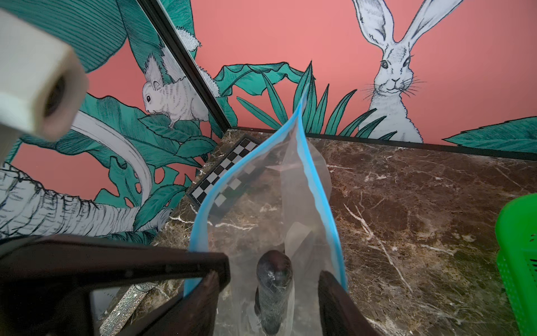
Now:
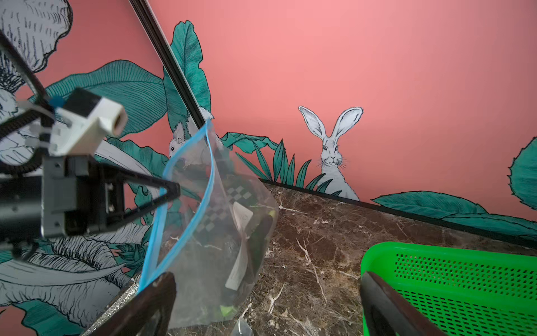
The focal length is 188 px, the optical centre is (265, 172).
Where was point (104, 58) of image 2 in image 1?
out of view
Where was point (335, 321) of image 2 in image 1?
[432, 319]
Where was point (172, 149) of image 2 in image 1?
[148, 99]
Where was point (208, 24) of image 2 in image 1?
out of view
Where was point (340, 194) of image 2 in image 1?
[393, 137]
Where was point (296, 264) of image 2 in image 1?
[352, 240]
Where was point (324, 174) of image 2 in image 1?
[373, 110]
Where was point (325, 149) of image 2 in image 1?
[384, 66]
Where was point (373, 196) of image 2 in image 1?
[449, 133]
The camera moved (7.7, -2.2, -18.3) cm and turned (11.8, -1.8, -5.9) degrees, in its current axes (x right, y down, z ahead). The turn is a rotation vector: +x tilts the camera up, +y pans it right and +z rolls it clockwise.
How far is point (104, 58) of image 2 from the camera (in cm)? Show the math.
Match in image 1: out of view, so can't triangulate
Estimated depth ≈ 53.7 cm
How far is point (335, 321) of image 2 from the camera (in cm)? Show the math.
Match in image 1: (432, 319)
Lens distortion: small, but non-square pixels can throw off triangulation
Estimated depth ≈ 39.8 cm
